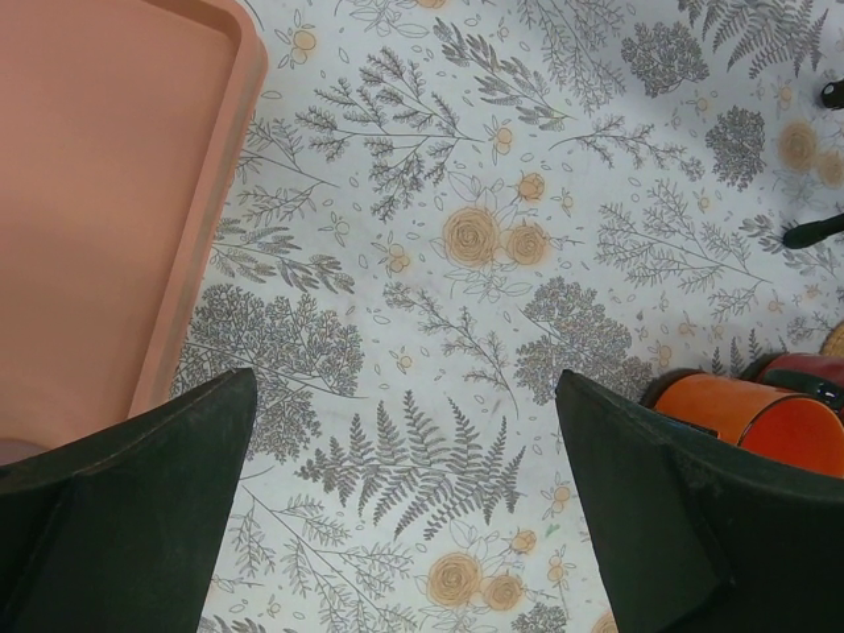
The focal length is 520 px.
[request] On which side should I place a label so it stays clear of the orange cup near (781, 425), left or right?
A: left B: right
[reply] A: left
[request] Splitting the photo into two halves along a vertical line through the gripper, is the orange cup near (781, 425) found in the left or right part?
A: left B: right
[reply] B: right
